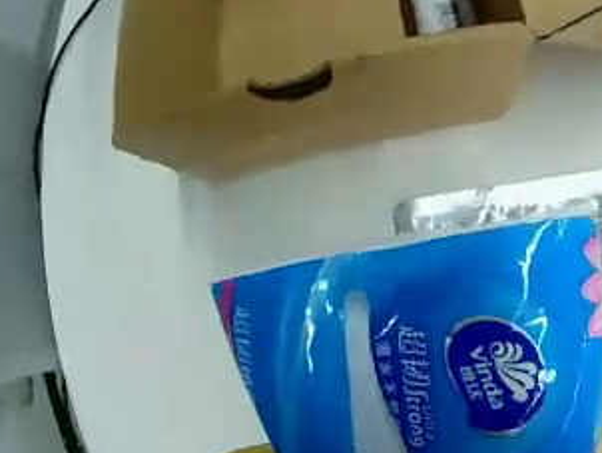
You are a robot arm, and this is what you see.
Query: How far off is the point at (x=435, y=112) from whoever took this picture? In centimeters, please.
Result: 16.3 centimeters
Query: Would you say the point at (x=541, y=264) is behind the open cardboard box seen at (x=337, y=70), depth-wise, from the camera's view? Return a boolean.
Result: false
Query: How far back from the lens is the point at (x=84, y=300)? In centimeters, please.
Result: 26.9 centimeters
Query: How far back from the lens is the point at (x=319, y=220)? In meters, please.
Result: 0.210 meters
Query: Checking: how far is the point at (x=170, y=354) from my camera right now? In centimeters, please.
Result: 24.0 centimeters
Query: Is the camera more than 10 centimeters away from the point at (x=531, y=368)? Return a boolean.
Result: false
